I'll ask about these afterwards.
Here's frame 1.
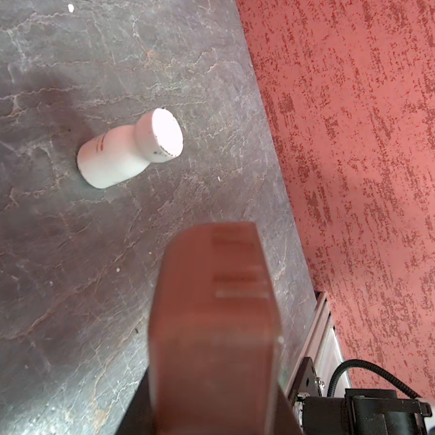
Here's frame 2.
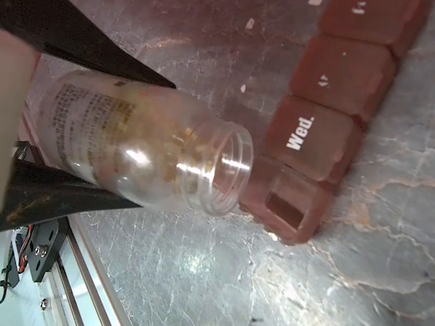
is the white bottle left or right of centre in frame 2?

left

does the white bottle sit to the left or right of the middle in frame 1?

left

